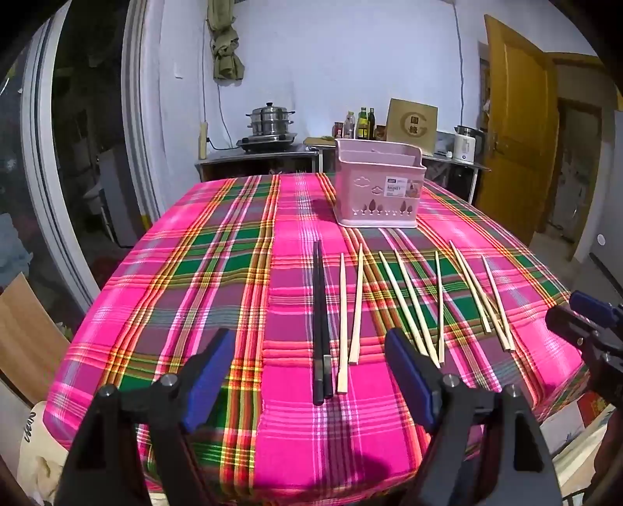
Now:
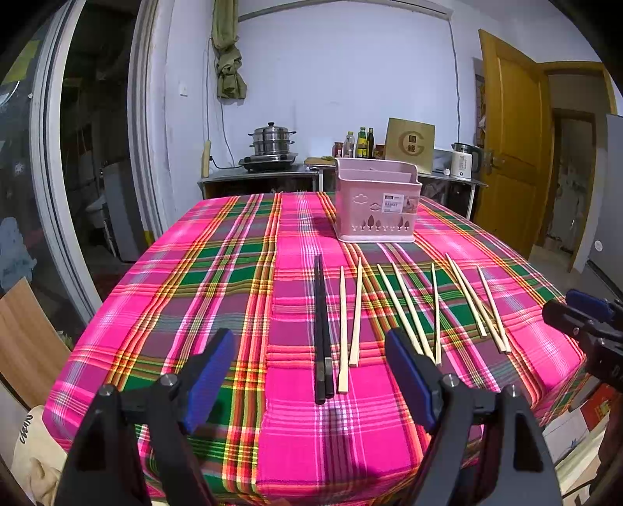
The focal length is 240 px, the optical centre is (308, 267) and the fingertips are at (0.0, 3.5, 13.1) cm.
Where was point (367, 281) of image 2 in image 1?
[368, 270]
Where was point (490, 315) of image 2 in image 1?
[494, 310]
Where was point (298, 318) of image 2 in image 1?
[296, 310]
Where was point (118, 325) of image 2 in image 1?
[112, 320]
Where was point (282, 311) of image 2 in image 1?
[279, 302]
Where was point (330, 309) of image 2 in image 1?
[330, 301]
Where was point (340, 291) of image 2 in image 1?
[340, 281]
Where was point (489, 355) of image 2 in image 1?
[492, 354]
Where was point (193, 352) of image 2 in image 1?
[187, 348]
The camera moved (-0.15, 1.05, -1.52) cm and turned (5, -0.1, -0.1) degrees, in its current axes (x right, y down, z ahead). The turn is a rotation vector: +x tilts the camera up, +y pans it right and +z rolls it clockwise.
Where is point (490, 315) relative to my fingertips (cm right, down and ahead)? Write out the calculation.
Match in image 1: (494, 310)
Lens distortion: too large to triangulate
Estimated depth ≈ 23.2 cm
Right of the camera ≈ 22.8 cm
Down from the camera ≈ 6.1 cm
Offset = (right, down, depth) - fingertips = (22.8, 6.1, 23.2) - (0.0, 3.5, 13.1) = (22.8, 2.6, 10.1) cm
Between the fingers? no
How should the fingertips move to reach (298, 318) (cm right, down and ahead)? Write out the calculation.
Match in image 1: (296, 310)
Lens distortion: small
Without the rotation = (296, 310) rotated by (-5, 0.1, 0.1) degrees = (296, 332)
Parallax in y = 332 - 318 = 14 px
Pixels from centre = 332 - 267 = 65 px
Depth = (focal length * move down - pixels from centre * move ahead) / parallax = (240 * 1.05 - 65 * (-1.52)) / 14 = (252 - (-98.8)) / 14 = 350.8 / 14 = 25.1 cm
Right of the camera = (x - centre x) * depth / focal length = (298 - 308) * 25.1 / 240 = -1.0 cm
Down from the camera = (y - centre y) * depth / focal length = (318 - 267) * 25.1 / 240 = 5.3 cm
Offset = (right, down, depth) - fingertips = (-1.0, 5.3, 25.1) - (0.0, 3.5, 13.1) = (-1.0, 1.8, 12.0) cm
Between the fingers? no
